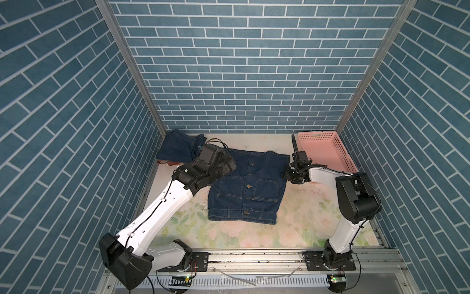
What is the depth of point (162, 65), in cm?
91.6
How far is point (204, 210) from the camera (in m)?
0.895
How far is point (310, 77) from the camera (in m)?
0.972
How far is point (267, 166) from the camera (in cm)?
104.5
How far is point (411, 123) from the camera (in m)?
0.719
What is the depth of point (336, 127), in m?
1.246
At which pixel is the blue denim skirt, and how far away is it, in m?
(177, 146), 1.060 m
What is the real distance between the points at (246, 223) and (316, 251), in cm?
32.4
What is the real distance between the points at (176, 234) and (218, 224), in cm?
19.7
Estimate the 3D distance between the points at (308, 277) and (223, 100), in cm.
95.8
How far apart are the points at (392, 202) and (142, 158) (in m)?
1.261
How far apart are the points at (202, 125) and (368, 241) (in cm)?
111.0
